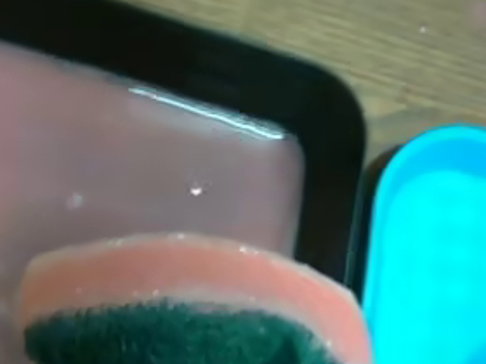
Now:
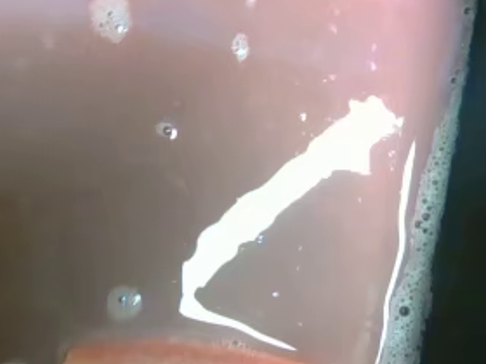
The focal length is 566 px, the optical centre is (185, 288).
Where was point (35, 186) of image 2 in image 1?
[84, 226]
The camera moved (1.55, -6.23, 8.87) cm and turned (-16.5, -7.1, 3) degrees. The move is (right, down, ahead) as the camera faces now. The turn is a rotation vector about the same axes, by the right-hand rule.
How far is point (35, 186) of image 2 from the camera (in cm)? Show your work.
Same point in image 1: (84, 226)
Lens distortion: small
Without the rotation = (84, 226) rotated by (16.5, 7.1, -3) degrees = (143, 57)
Disparity in y = 57 − 186 = -129 px
Pixels from centre = 57 − 288 = -231 px
Depth = (focal length × move down − pixels from centre × move ahead) / disparity = (566 × (-6.23) − (-231) × 8.87) / (-129) = (-3526.18 − (-2048.97)) / (-129) = -1477.21 / (-129) = 11.5 cm
